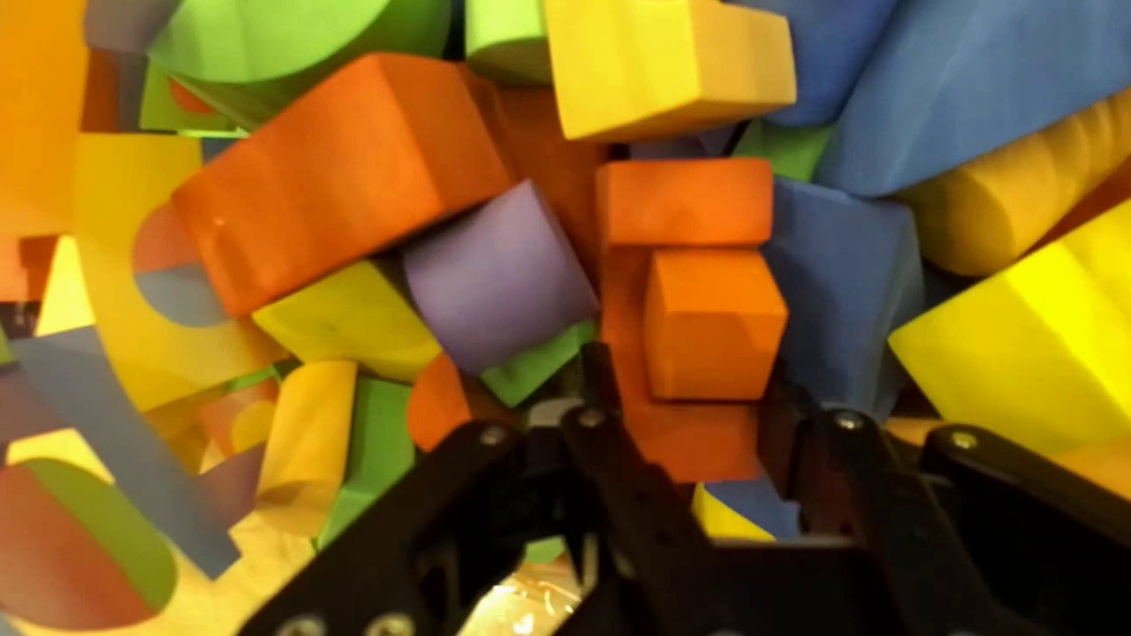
* **d(the orange block @ <371, 160>, the wide blue block @ <834, 25>):** 10.5 centimeters
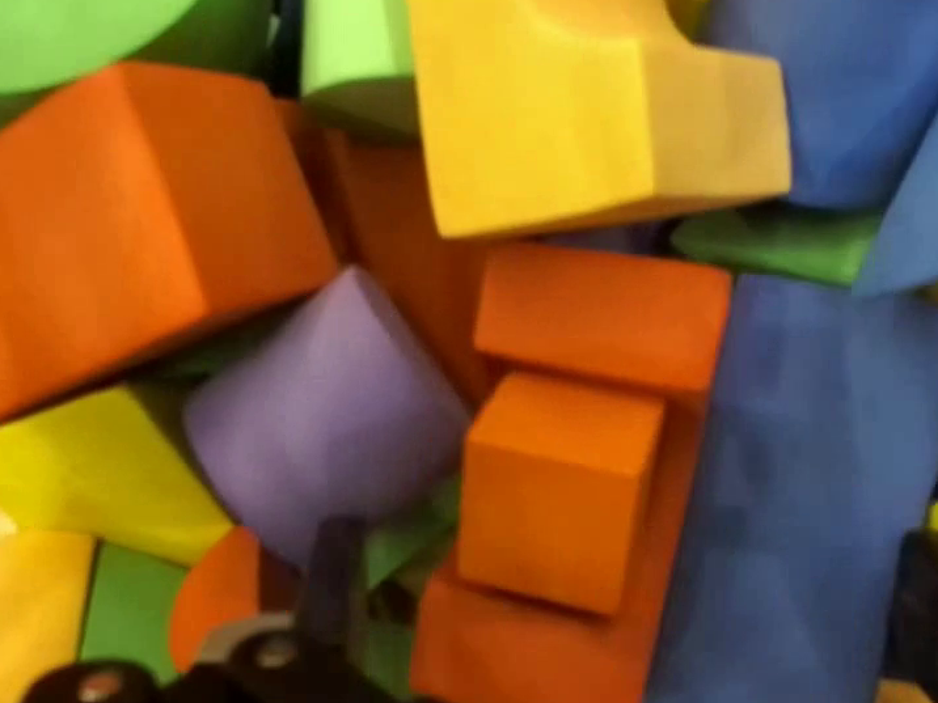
* **d(the small orange block @ <613, 317>, the wide blue block @ <840, 376>):** 3.8 centimeters
